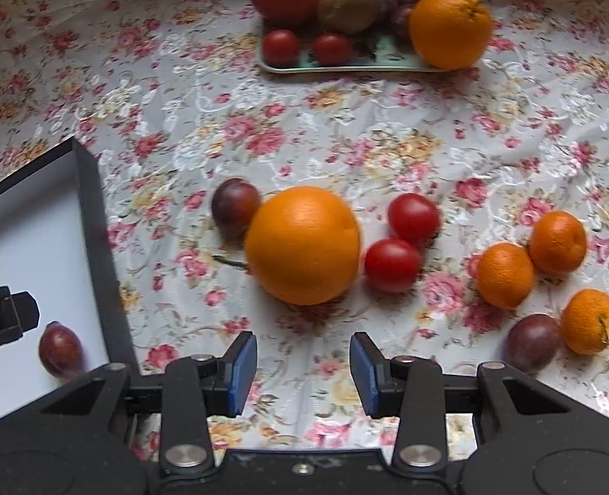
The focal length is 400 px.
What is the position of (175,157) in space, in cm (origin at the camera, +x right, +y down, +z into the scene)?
(-10.4, -7.2, 30.5)

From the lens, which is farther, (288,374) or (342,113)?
(342,113)

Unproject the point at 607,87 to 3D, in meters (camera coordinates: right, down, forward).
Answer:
(0.298, -0.157, 0.287)

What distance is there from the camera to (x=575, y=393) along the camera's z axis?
202 mm

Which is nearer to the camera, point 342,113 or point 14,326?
point 14,326

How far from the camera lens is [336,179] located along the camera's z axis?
0.280 m

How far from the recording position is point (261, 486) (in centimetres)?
5.1

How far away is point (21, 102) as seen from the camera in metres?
0.350

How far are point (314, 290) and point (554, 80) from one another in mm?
298

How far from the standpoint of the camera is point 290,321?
24.9 cm

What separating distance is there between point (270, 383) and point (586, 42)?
17.89 inches

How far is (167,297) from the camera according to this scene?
263 mm

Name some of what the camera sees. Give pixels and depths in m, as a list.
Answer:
- big orange (303, 245): 0.206 m

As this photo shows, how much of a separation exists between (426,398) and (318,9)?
1.051 ft

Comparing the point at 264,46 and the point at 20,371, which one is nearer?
the point at 20,371

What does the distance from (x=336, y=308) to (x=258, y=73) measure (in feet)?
0.712

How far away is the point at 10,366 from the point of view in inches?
9.98

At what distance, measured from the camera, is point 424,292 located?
245 mm
